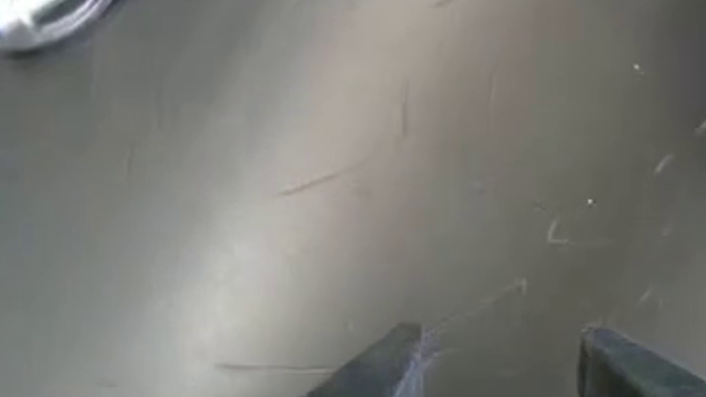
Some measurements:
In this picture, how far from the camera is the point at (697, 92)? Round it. Approximately 21 cm
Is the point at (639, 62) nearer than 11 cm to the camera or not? No
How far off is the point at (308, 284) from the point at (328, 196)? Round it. Approximately 3 cm
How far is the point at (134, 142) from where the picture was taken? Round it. Approximately 19 cm
